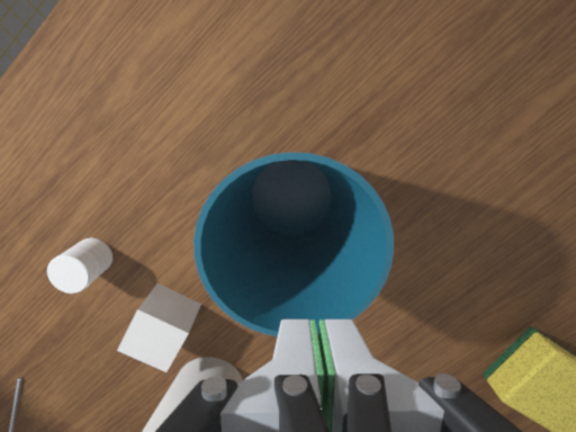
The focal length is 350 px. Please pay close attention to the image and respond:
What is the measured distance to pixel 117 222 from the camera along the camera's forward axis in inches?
10.06

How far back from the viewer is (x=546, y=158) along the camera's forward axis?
24.1 cm

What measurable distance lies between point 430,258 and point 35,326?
316 mm

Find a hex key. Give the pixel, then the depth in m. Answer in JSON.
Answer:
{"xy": [15, 404], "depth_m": 0.302}

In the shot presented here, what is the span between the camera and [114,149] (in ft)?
0.787

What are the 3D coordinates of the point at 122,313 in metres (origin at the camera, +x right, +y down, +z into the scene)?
(-0.132, 0.077, 0.278)

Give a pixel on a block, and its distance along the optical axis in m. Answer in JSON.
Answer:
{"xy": [160, 327], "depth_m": 0.239}

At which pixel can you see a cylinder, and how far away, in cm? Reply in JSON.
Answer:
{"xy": [80, 266], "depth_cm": 22.9}

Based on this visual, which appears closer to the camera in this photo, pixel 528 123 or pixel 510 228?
pixel 528 123

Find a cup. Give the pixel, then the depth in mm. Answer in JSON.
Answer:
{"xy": [293, 242], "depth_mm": 244}

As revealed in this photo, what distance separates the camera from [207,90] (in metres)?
0.229

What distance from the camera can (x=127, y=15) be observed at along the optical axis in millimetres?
216

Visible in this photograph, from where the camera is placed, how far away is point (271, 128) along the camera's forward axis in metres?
0.236

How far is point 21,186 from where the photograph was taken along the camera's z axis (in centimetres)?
24.8

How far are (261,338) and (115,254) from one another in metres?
0.131

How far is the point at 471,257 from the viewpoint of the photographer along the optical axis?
0.263 meters

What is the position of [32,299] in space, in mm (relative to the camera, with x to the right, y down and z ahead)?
(-200, 66, 275)

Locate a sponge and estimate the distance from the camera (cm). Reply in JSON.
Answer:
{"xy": [537, 380], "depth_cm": 26.0}

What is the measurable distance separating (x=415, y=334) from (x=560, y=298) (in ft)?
0.376

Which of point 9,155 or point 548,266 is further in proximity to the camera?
point 548,266

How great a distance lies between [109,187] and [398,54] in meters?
0.214

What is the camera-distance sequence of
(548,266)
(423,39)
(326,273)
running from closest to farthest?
1. (326,273)
2. (423,39)
3. (548,266)
